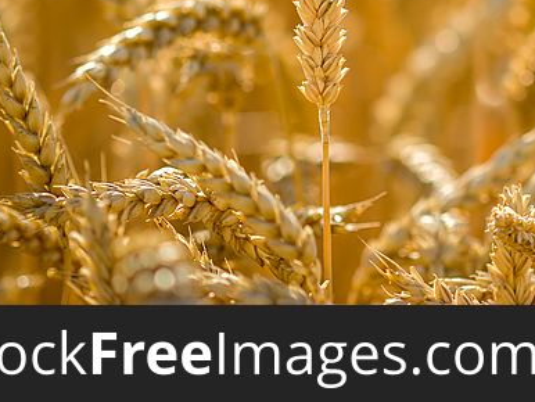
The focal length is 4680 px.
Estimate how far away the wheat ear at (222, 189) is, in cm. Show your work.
Opposite edges: (107, 94), (319, 287)
Actual span: about 8.4 cm
Span in the image = sqrt((319 - 107)^2 + (287 - 94)^2) = 287 px
Depth = focal length * actual span / span in the image = 4680 * 8.4 / 287 = 137.0 cm
